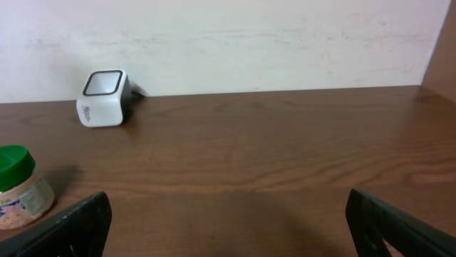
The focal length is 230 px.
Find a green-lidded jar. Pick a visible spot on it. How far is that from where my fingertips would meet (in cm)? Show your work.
Where the fingertips would meet: at (225, 212), depth ≈ 9.5 cm
Green-lidded jar: at (26, 191), depth ≈ 26.4 cm
Forward = object depth − fingertip depth = 26.4 − 9.5 = 16.9 cm
Right of the fingertips ≈ -23.1 cm
Down from the fingertips ≈ 3.9 cm
Total distance = √(forward² + right² + down²) = √(16.9² + (-23.1)² + 3.9²) = 28.9 cm
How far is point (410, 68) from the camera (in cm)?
57.2
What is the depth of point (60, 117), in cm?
52.0
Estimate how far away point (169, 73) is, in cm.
57.0
